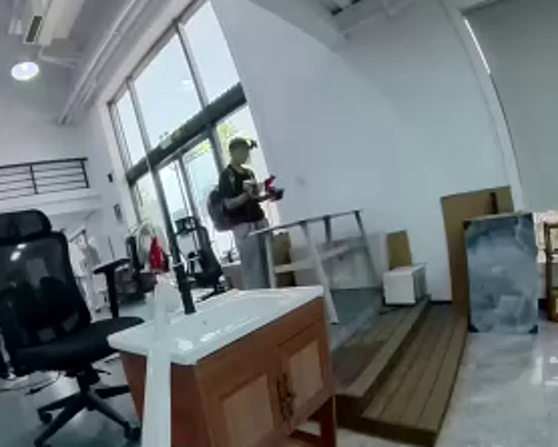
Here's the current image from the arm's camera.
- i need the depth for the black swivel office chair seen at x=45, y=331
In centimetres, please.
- 106.4 centimetres
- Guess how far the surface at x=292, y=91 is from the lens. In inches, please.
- 137.6 inches
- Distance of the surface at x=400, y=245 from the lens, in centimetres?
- 309.1 centimetres
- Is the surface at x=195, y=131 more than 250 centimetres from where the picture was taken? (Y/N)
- Y
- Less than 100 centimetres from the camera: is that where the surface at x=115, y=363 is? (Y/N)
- N
